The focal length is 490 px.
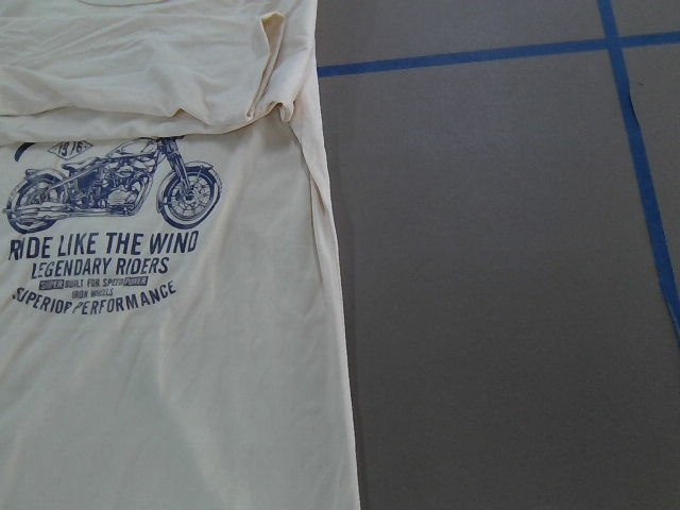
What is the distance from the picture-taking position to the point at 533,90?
1.204ft

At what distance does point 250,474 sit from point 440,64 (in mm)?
325

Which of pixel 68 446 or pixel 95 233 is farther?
pixel 95 233

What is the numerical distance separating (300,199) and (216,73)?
0.128 m

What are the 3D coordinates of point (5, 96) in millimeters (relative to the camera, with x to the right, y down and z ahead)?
(-285, -134, 415)

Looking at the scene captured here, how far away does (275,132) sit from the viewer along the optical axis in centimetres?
38.0

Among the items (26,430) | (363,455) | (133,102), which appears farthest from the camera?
(133,102)

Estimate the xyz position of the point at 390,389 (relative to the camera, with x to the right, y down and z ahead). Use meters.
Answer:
(0.031, 0.087, 0.315)

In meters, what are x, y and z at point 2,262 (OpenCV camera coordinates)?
(-0.256, 0.007, 0.370)

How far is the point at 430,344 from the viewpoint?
1.052 ft

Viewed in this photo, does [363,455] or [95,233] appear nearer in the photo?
[363,455]

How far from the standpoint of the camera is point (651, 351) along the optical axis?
0.997 ft

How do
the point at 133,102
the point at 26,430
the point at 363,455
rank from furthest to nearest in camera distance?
the point at 133,102
the point at 26,430
the point at 363,455

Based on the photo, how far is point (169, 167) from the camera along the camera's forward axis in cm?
38.1

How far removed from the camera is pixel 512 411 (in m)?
0.303

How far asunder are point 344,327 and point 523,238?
5.34 inches

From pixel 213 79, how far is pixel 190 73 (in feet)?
0.065

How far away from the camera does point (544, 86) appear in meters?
0.367

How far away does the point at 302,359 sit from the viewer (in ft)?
1.069

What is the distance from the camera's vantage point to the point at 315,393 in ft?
1.046

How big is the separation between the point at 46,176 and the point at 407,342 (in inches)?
12.25

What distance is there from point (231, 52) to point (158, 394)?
0.270m

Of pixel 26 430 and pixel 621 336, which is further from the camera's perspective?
pixel 26 430
